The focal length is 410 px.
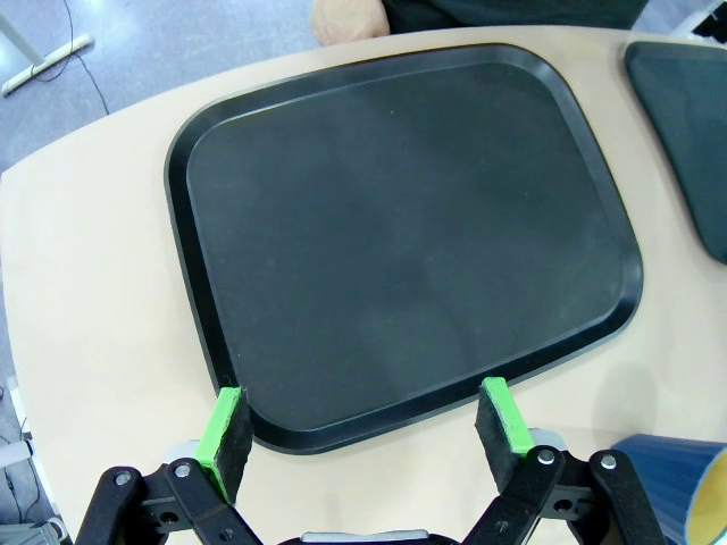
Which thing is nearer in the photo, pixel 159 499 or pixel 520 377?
pixel 159 499

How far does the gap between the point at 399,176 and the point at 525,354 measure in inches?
6.29

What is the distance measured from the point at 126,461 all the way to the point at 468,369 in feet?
0.857

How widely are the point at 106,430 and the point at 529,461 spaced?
0.959 ft

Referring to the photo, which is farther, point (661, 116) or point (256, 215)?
point (661, 116)

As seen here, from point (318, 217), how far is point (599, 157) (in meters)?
0.242

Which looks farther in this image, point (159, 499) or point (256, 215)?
point (256, 215)

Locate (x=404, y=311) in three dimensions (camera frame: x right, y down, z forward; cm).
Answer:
(2.9, 2.2, 27.9)

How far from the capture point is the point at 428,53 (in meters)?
0.301

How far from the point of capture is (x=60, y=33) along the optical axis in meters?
1.192

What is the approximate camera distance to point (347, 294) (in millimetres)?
278

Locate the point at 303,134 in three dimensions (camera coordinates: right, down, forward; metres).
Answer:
(-0.043, -0.108, 0.292)

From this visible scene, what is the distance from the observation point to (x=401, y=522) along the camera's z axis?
0.856ft

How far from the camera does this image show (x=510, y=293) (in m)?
0.287

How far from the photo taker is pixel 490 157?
301 millimetres

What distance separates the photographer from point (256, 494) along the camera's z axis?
0.256 metres

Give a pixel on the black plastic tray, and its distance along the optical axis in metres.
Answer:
[409,227], 0.288 metres

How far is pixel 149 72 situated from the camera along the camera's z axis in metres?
1.182
